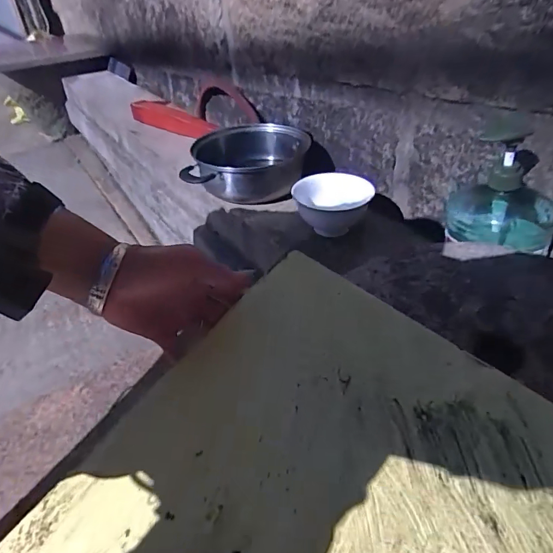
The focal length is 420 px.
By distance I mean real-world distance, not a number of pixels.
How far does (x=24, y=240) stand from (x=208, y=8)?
97.5cm

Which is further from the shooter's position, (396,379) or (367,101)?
(367,101)

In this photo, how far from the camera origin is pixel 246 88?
1026 millimetres

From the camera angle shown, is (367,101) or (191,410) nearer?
(191,410)

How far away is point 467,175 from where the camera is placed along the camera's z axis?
0.607m

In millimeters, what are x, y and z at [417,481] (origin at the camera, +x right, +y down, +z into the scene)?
(91, 133, 274)

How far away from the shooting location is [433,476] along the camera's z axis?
0.273m

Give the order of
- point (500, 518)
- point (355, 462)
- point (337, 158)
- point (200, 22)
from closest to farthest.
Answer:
1. point (500, 518)
2. point (355, 462)
3. point (337, 158)
4. point (200, 22)

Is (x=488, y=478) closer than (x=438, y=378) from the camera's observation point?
Yes

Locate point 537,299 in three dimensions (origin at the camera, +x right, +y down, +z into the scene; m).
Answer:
(0.252, 0.023, 0.404)

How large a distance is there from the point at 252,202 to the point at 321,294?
1.365ft

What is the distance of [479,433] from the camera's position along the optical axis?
0.914ft

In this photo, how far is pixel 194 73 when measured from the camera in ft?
4.108

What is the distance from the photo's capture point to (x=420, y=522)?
26.2 centimetres

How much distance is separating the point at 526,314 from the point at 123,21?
172.1cm

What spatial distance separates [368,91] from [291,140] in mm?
194

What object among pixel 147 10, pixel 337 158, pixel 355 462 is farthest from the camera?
pixel 147 10

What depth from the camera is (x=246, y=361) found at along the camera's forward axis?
1.196ft

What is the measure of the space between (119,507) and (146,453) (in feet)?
0.135

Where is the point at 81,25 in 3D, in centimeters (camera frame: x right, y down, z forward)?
(-96.5, -124.0, 203.7)

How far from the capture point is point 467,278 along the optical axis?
0.435 metres

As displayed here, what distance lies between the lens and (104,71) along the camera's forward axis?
1725 millimetres

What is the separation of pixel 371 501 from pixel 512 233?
1.389 feet
